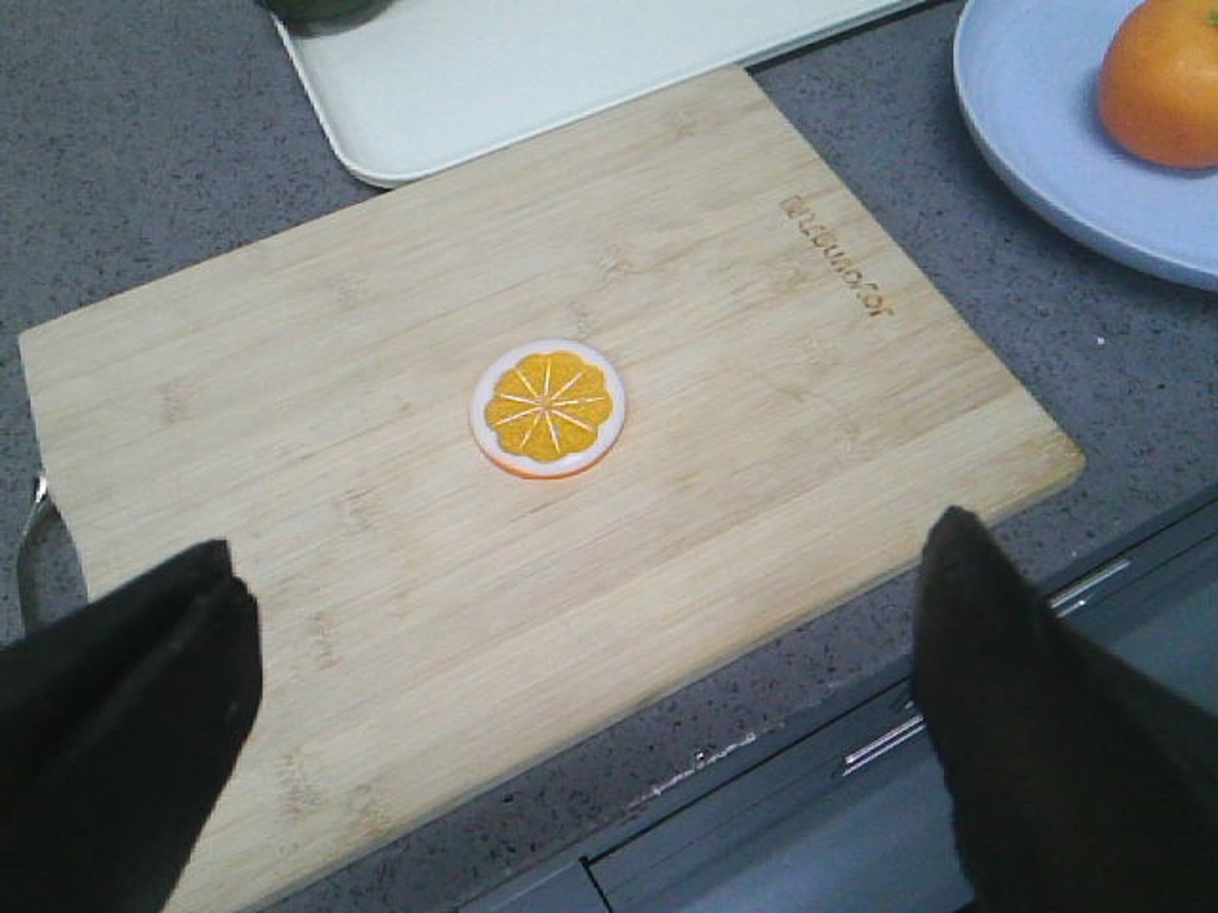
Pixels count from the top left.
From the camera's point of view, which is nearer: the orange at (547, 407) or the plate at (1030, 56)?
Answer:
The orange is closer to the camera.
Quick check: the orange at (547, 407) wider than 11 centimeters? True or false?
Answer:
False.
